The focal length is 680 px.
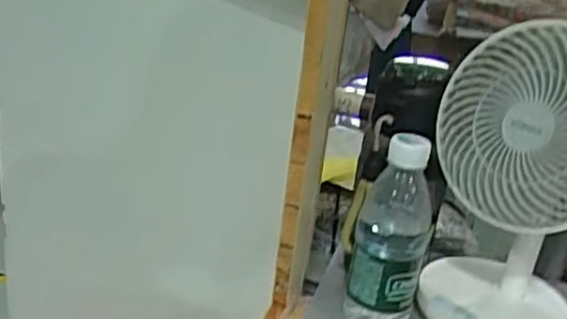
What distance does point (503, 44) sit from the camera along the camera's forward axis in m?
0.573

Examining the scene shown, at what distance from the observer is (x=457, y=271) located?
66.3 centimetres

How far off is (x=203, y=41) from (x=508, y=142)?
0.331 m

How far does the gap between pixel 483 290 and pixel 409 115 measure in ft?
0.590

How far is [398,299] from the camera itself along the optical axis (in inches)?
23.13

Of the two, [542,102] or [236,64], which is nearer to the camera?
[542,102]

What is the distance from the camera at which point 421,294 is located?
2.089ft

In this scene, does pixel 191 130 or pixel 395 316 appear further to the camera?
pixel 191 130

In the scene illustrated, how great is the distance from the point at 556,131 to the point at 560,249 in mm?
240

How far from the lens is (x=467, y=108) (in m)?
0.575

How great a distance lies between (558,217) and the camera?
0.533 metres

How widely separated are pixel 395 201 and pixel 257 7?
205mm

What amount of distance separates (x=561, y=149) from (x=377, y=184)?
152 millimetres

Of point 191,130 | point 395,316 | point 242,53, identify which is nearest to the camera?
point 395,316

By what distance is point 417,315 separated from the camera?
0.624 m

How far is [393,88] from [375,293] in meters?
0.179

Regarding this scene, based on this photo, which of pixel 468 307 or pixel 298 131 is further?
pixel 468 307

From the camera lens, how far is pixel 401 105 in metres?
0.622

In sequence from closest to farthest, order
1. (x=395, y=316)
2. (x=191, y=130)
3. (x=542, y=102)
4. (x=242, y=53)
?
(x=542, y=102)
(x=395, y=316)
(x=242, y=53)
(x=191, y=130)

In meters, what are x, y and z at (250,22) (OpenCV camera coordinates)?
(-0.031, -0.124, 0.622)

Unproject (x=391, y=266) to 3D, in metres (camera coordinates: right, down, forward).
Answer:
(0.092, 0.092, 0.583)

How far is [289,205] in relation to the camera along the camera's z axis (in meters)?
0.595

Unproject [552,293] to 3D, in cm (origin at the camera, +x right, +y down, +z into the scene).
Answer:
(25.1, 12.6, 65.1)
